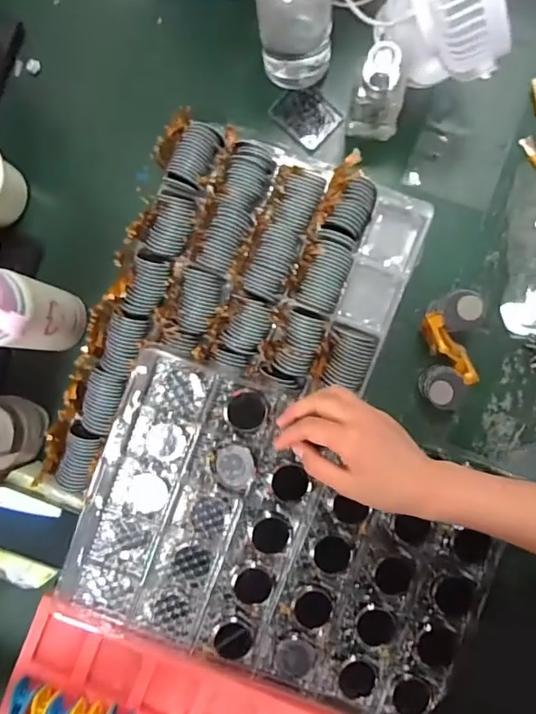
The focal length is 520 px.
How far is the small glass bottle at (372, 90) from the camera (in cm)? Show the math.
Endpoints: (391, 40), (367, 139)
Real size ≈ 10.7 cm
Size in the image = √((391 - 367)² + (139 - 40)²) = 102 px
Distance = focal length × real size / size in the image = 520 × 10.7 / 102 = 54.5 cm
